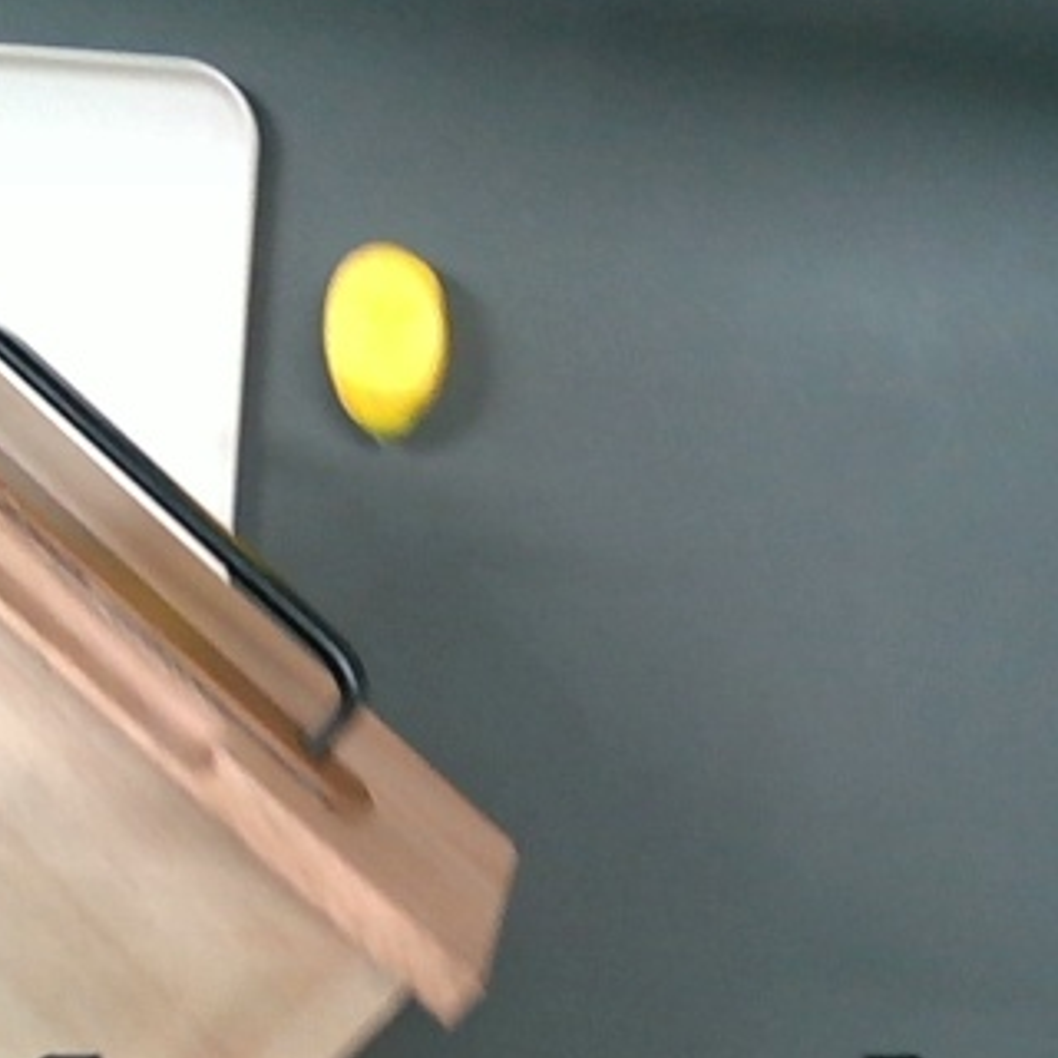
width (the yellow lemon at [385, 302]) = 5.6 centimetres
the yellow lemon at [385, 302] major axis length = 8.9 centimetres
